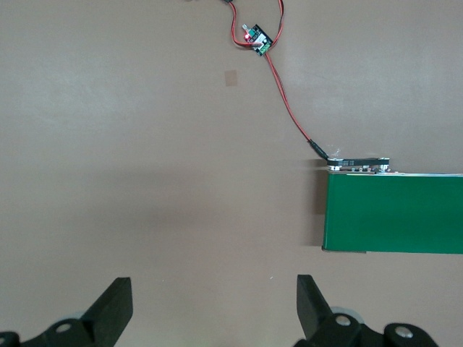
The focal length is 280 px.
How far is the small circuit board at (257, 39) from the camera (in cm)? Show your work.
Actual size ≈ 6.6 cm
Edges: (245, 24), (267, 50)
Size in pixels = √((267 − 245)² + (50 − 24)²) = 34 px
Depth = focal length × actual size / size in pixels = 280 × 6.6 / 34 = 54.4 cm
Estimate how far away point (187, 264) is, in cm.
63.5
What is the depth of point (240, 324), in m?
0.655
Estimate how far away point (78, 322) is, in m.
0.105
